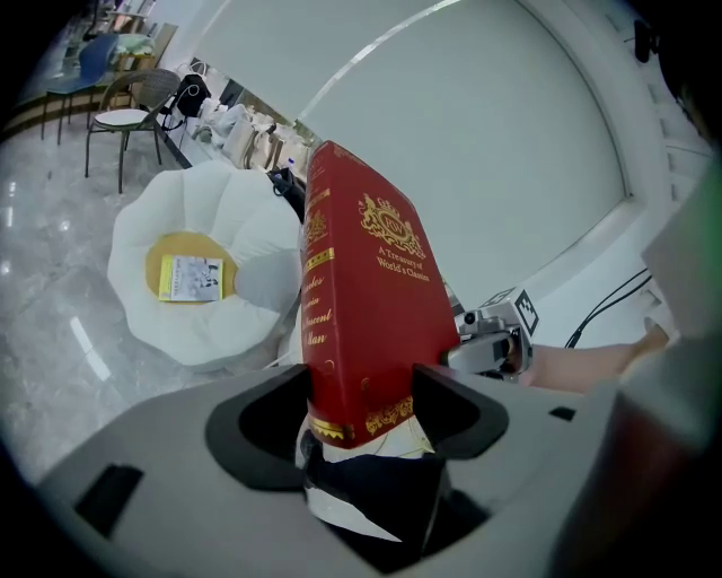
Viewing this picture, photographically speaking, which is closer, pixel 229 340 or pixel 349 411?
pixel 349 411

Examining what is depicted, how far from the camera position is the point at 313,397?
7.7 cm

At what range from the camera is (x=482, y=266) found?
0.98 meters

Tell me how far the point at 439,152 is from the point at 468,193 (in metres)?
0.27

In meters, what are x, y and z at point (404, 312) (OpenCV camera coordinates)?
(0.030, 0.019, 0.114)

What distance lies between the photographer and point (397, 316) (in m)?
0.11

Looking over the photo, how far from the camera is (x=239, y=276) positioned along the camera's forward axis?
65.4 cm

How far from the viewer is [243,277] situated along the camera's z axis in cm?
64.8

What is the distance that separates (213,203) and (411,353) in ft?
3.08

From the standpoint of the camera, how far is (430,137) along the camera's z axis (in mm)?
681

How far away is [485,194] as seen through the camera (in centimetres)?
76.3

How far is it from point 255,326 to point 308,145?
139.1 cm

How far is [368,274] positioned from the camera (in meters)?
0.11

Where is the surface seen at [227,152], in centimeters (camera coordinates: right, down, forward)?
(-78.4, -77.5, 69.2)

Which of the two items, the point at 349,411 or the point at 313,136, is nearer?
the point at 349,411

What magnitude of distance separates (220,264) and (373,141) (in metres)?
0.97

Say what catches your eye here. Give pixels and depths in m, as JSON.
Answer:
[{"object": "book", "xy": [362, 304], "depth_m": 0.098}]

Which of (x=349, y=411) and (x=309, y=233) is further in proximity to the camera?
(x=309, y=233)
